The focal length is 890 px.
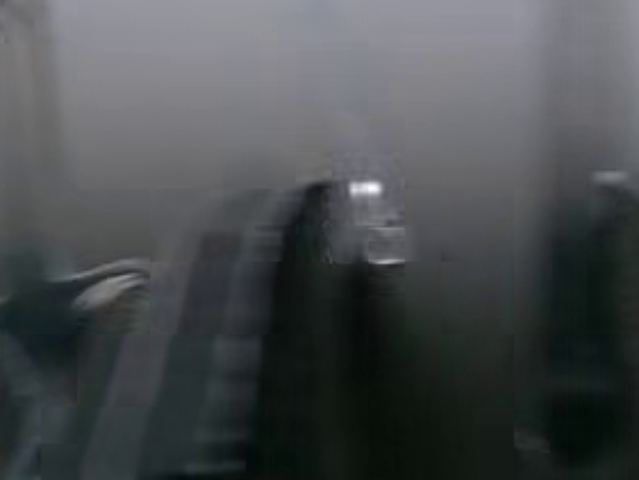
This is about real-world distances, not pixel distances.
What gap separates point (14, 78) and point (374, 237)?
0.056m

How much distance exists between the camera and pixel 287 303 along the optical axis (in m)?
0.077

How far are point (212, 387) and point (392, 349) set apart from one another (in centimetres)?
4.3

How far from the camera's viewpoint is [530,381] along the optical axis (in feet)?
0.332

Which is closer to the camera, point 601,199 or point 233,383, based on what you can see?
point 233,383

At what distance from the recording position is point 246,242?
77 mm

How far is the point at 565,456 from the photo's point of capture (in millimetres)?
98

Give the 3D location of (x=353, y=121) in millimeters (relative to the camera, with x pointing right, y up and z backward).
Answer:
(4, 15, -114)

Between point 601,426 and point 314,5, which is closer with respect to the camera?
point 601,426

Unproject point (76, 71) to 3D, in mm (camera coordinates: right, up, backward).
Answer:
(-33, 23, -122)

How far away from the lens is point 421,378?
0.103 m

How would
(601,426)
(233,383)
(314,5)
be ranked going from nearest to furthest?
(233,383) < (601,426) < (314,5)

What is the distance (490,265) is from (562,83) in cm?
2.5

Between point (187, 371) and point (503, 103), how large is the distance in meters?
0.062

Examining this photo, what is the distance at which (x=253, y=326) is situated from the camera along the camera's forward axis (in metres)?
0.068

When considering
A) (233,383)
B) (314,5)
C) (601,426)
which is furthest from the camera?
(314,5)

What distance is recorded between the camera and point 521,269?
104 mm

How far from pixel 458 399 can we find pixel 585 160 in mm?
32

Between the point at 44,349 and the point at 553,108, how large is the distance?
0.069 m

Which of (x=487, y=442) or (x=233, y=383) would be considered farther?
(x=487, y=442)

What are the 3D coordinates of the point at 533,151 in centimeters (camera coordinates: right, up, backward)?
(2.6, 1.1, -10.8)

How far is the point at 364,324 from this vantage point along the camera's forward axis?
0.103 metres

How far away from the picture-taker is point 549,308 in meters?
0.102
